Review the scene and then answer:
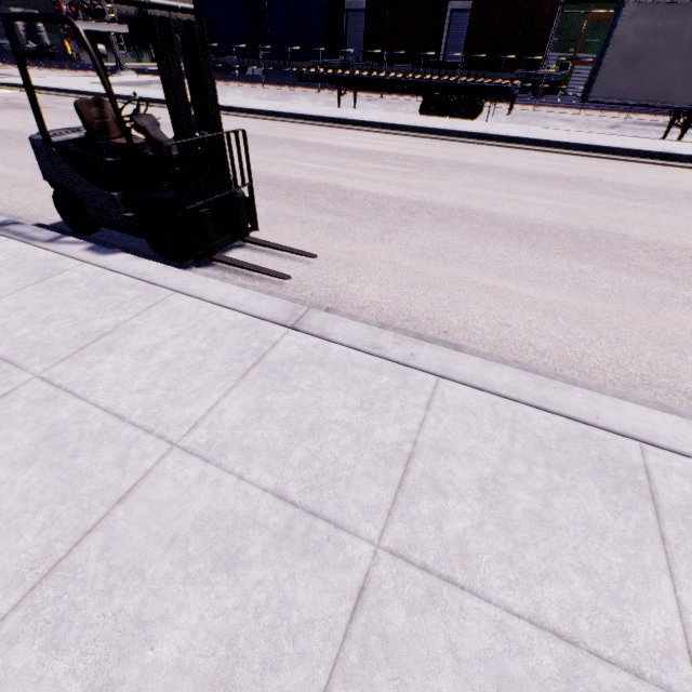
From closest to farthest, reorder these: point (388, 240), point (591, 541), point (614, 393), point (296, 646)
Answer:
point (296, 646), point (591, 541), point (614, 393), point (388, 240)

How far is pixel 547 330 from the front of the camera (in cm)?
344

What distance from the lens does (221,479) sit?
72.8 inches

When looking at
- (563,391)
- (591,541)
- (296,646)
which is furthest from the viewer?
(563,391)

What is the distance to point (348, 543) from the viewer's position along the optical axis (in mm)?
1629

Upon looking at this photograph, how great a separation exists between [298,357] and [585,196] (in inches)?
297

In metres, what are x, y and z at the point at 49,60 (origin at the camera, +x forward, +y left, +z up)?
(40.59, 34.82, 33.55)

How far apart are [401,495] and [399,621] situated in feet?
1.74

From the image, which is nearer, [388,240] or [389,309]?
[389,309]

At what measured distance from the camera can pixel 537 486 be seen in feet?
6.18

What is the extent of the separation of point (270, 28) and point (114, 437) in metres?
32.5

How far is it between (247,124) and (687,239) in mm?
12884

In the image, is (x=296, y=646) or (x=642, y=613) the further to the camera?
(x=642, y=613)

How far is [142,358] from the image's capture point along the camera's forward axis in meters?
2.54

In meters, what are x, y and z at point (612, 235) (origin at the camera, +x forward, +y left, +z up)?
(5.46, -4.20, 1.75)

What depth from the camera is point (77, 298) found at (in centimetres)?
311

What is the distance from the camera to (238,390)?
2.33 m

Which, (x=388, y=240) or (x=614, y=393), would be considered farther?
(x=388, y=240)

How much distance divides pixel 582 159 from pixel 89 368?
12508mm

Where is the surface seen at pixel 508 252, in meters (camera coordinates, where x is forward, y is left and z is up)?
(4.82, -2.27, 1.30)

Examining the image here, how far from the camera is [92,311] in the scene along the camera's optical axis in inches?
117

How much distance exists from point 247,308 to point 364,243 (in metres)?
2.43

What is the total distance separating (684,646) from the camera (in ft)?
4.53
